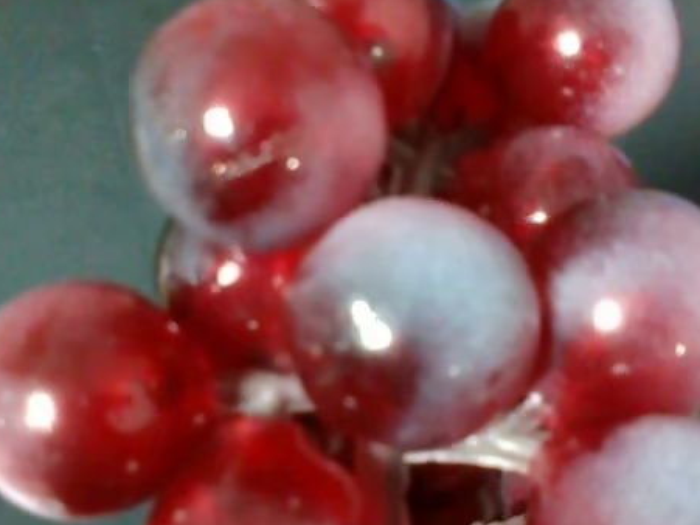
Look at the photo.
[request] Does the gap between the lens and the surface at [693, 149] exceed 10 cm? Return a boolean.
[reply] True
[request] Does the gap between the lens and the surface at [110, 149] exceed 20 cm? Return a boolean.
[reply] True
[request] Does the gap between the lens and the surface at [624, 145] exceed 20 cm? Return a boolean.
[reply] True
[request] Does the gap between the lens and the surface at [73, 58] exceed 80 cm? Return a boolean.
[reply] False
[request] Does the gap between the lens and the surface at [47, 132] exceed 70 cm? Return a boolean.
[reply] False
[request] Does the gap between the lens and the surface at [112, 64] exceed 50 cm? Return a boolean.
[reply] False
